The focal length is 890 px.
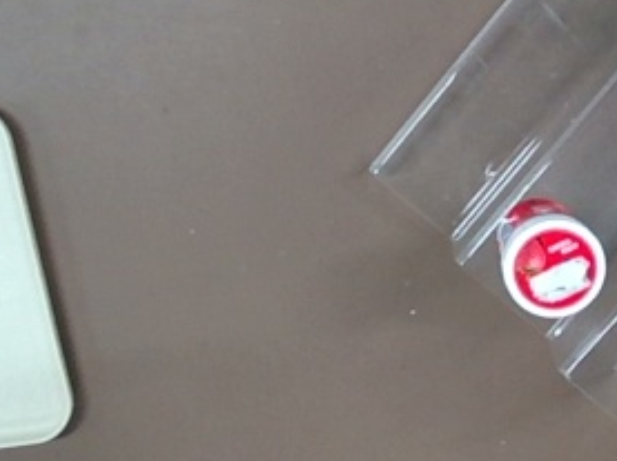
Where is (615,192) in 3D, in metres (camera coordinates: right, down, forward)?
(0.212, -0.026, 0.590)

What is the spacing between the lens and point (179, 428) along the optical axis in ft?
2.237

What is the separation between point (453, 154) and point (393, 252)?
82mm

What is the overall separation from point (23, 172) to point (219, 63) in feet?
0.527

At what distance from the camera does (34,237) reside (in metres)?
0.667

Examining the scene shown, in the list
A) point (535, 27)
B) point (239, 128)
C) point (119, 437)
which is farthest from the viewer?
point (119, 437)

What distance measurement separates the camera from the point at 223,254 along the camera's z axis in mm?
648

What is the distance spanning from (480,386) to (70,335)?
30.1cm

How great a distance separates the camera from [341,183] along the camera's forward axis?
2.046ft

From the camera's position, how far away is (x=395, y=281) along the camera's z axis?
63.1 centimetres

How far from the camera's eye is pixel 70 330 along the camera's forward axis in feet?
2.230

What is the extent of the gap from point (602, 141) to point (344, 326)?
0.740 ft

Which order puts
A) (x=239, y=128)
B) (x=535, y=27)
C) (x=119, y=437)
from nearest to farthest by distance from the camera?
(x=535, y=27), (x=239, y=128), (x=119, y=437)

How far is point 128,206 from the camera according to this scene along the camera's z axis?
65.3 cm

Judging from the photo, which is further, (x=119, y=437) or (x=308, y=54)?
(x=119, y=437)

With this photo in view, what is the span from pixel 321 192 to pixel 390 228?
0.179 feet

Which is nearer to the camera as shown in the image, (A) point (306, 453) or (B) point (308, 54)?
(B) point (308, 54)

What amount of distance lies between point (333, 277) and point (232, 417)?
133 mm

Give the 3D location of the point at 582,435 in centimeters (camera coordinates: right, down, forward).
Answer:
(20.1, 15.2, 63.3)

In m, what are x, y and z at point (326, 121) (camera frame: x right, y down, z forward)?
(0.013, -0.076, 0.616)

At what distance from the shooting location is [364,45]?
0.602m

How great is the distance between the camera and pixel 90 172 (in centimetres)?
65.3

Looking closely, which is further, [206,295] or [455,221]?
[206,295]
